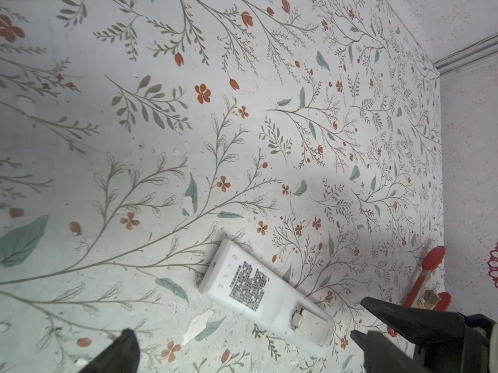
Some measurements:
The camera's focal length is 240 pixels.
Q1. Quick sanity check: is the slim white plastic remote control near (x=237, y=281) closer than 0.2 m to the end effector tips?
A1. yes

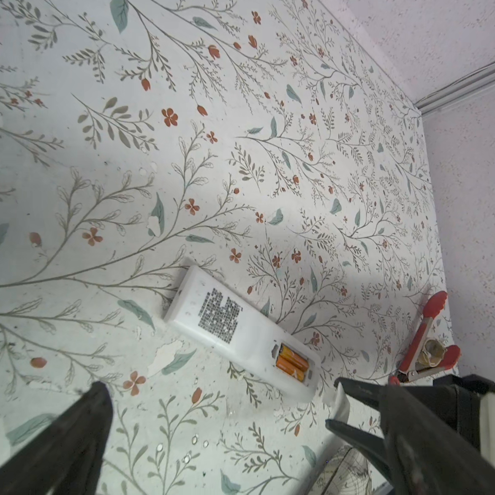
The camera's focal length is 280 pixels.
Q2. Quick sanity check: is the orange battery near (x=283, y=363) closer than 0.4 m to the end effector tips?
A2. yes

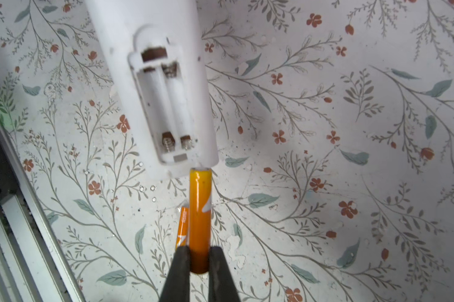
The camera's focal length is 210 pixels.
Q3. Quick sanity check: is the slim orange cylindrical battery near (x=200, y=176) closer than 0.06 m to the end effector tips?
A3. yes

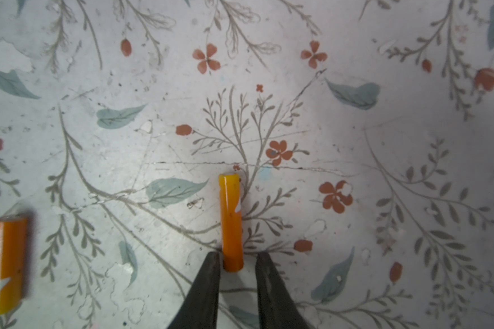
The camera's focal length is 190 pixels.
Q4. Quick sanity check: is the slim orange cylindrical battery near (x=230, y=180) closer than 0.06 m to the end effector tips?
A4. yes

